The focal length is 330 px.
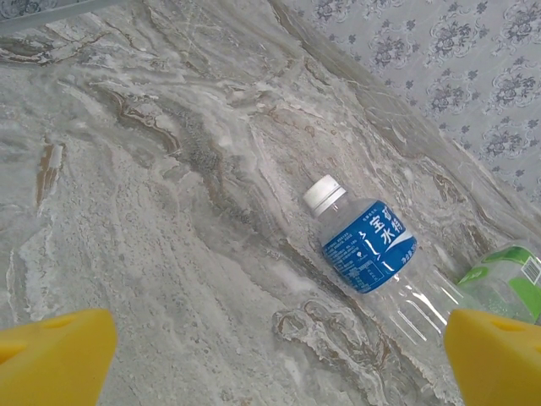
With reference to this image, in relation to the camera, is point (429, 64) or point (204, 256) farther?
point (429, 64)

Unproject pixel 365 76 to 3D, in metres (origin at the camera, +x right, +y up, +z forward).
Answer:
(0.138, 0.193, 0.502)

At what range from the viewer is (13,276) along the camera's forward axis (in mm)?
179

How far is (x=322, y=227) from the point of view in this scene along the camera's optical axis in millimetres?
297

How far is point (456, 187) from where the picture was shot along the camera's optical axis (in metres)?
0.447

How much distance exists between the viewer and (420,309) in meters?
0.298

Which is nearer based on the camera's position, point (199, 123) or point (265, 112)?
point (199, 123)

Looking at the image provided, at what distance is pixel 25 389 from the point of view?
6.3 centimetres

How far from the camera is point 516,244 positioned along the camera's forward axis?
339 millimetres

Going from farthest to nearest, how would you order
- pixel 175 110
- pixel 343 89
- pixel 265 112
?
1. pixel 343 89
2. pixel 265 112
3. pixel 175 110

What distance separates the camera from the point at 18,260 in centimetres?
18.4

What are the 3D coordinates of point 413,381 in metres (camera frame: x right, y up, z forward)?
(0.109, -0.139, 0.256)

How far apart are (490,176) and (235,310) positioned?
480 mm

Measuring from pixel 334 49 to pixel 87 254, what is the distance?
45.2cm

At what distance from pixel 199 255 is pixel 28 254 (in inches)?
3.93

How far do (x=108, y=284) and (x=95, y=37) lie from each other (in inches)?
9.13

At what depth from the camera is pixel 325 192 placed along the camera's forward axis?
26.0cm

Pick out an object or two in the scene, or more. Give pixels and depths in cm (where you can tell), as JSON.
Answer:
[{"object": "blue-labelled water bottle", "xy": [368, 245]}, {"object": "green-labelled bottle", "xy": [507, 279], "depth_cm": 28.6}]
